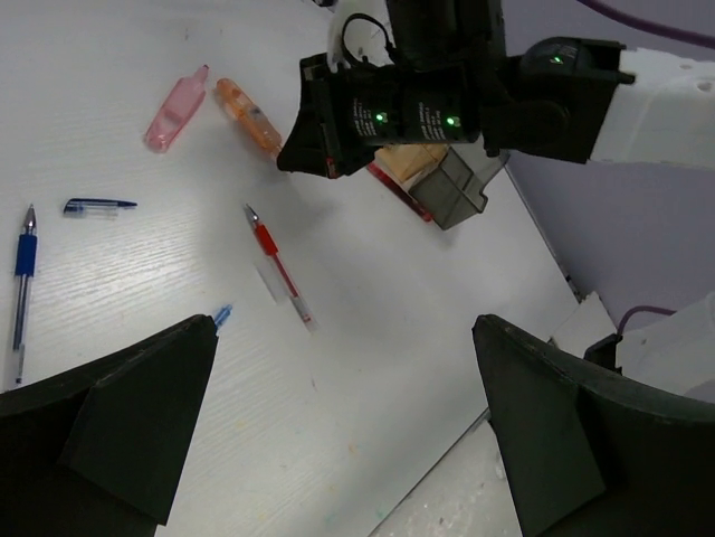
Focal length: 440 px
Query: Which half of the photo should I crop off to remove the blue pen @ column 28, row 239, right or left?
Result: left
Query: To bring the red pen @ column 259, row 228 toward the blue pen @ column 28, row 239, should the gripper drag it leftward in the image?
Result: yes
